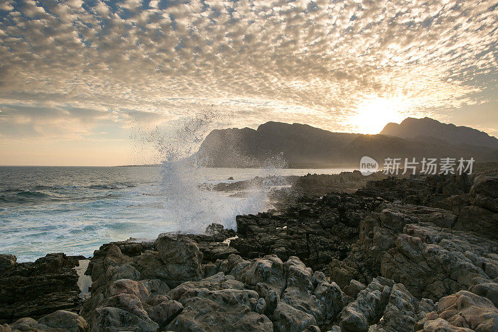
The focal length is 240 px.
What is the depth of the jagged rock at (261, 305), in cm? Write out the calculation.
Edges: (261, 297), (261, 314)
Physical size ≈ 31.3 cm
Apparent size = 314 - 297 = 17 px
Depth = focal length · physical size / apparent size = 240 · 31.3 / 17 = 441.9 cm
